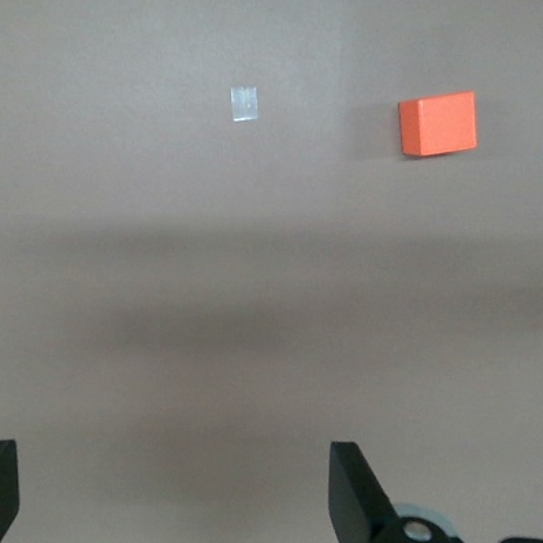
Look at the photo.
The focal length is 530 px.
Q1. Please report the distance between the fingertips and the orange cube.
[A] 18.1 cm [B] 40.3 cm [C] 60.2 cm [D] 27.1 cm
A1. [B] 40.3 cm

